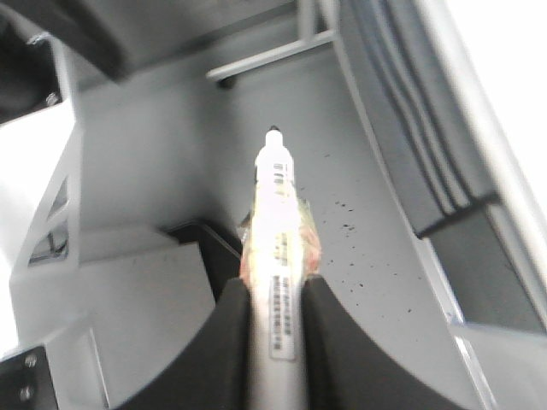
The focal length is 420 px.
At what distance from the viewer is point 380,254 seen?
42.56 inches

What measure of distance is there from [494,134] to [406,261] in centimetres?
83.2

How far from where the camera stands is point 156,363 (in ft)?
2.173

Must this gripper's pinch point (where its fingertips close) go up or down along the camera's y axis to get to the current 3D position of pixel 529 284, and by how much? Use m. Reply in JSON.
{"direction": "down", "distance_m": 0.048}

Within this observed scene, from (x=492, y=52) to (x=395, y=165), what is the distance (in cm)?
34.0

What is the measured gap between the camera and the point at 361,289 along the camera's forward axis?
1.069 metres

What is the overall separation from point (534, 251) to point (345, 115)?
936mm

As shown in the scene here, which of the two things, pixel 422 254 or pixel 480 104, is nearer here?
pixel 480 104

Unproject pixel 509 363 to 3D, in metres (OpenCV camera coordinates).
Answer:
(0.268, 0.193, 0.487)

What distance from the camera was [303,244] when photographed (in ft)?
0.418

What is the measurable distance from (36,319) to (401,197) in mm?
521

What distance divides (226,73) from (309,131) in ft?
0.957

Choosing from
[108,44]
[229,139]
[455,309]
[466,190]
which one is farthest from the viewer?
[229,139]

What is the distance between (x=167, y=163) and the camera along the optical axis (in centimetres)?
122.1

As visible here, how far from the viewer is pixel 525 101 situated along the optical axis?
267 millimetres

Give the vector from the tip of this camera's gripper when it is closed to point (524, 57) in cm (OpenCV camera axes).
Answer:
(15.4, -11.8, 14.6)

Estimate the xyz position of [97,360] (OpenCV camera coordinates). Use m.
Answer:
(-0.234, 0.214, 0.550)

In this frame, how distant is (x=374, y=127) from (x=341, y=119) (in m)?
0.527

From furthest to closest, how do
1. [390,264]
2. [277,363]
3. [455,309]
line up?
1. [390,264]
2. [455,309]
3. [277,363]

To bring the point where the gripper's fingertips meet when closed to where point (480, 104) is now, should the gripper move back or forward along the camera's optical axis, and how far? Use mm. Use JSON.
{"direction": "forward", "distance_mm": 174}

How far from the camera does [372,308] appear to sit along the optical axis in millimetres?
1056

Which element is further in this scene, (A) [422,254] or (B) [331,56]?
(B) [331,56]

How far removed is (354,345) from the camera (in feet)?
0.262

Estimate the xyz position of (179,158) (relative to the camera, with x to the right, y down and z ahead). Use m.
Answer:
(-0.283, -0.110, 1.219)

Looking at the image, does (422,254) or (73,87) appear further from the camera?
(422,254)

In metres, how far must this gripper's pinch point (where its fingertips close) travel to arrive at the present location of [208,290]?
0.846

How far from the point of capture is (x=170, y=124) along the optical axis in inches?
49.06
